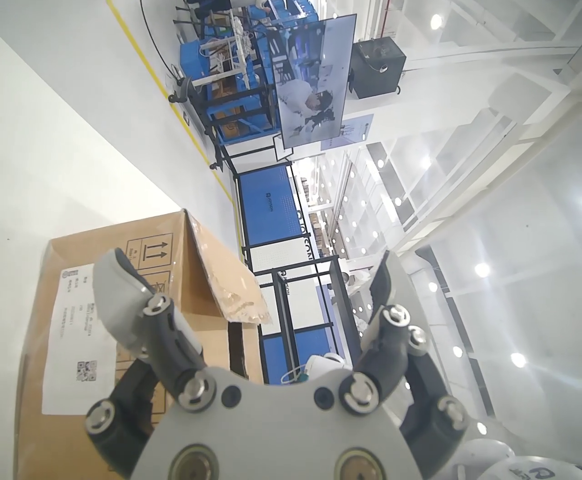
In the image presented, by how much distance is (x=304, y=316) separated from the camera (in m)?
3.133

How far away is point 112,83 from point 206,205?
1.352 meters

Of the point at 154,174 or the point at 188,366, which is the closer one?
the point at 188,366

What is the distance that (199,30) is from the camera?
2966 millimetres

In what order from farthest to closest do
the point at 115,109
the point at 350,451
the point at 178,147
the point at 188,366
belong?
the point at 178,147, the point at 115,109, the point at 188,366, the point at 350,451

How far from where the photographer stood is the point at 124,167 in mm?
365

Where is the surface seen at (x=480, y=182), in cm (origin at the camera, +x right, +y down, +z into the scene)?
(353.1, -107.8, 359.5)

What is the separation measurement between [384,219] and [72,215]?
5.706 m

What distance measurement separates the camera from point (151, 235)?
0.673 feet

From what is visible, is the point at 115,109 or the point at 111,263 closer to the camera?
the point at 111,263

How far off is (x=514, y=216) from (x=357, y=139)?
2889 mm

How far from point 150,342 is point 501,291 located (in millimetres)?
5356

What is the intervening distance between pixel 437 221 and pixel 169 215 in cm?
544.0

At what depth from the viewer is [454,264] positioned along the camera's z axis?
14.556ft

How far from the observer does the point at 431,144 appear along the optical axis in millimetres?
4077

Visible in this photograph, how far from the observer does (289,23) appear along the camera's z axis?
317.7 centimetres

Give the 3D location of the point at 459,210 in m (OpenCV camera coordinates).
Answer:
(3.651, -0.669, 4.231)

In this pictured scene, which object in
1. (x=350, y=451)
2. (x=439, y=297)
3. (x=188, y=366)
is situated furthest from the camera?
(x=439, y=297)

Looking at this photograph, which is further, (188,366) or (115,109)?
(115,109)

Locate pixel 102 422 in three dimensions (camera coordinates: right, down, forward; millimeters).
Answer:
(-54, 55, 61)

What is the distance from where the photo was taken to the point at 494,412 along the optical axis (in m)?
3.615

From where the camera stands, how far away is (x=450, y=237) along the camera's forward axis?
4.518 m

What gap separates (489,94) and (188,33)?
4562 mm
